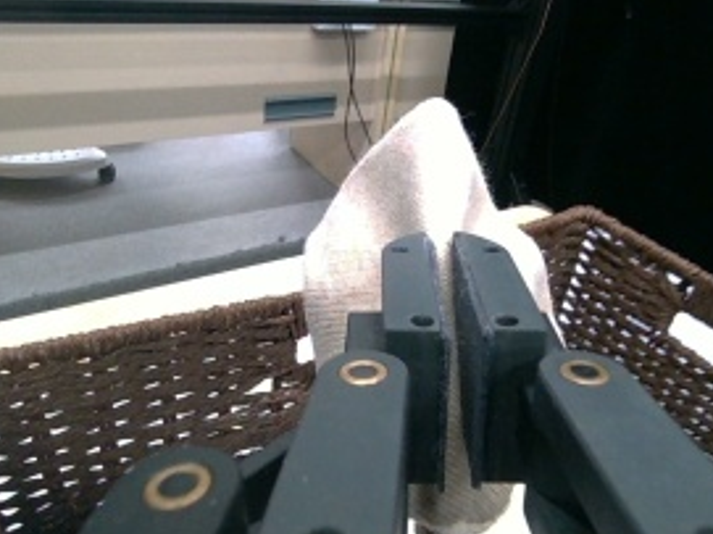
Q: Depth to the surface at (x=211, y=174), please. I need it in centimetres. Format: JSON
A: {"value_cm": 200.9}
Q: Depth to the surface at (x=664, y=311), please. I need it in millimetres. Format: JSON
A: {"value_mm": 355}
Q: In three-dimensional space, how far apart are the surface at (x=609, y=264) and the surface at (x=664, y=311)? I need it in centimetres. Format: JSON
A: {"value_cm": 4.8}
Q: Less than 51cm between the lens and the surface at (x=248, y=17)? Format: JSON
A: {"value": false}
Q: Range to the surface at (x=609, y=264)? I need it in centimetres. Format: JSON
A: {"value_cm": 38.4}
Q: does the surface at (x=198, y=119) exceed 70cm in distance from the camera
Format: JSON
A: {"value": true}
